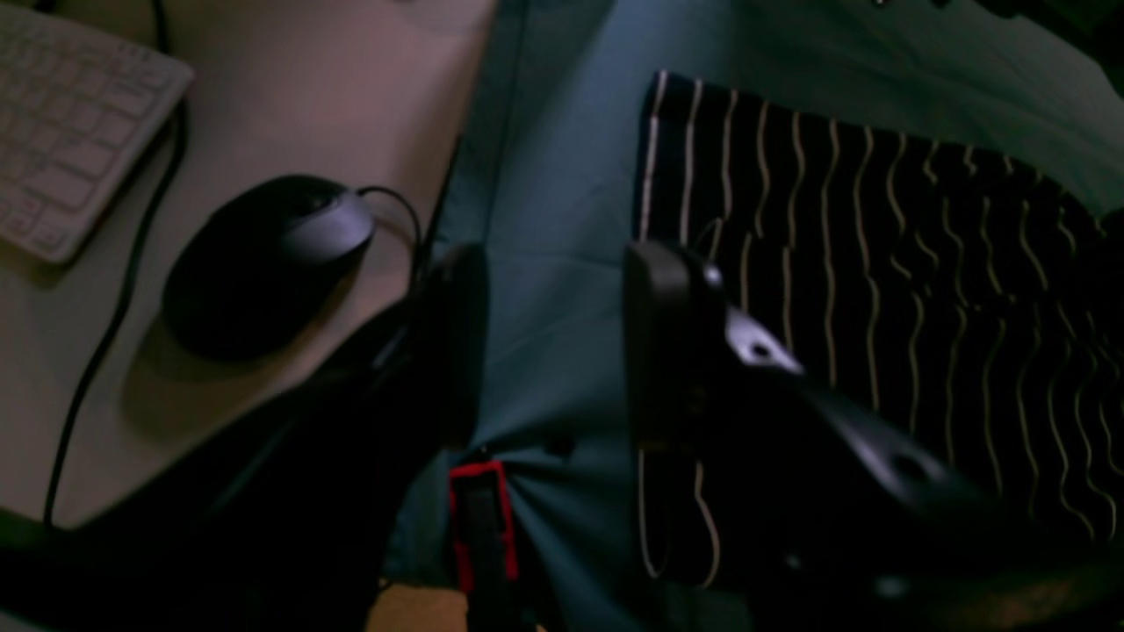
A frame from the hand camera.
Need the mouse at x=263, y=254's length. -> Approximately 10.3 cm.
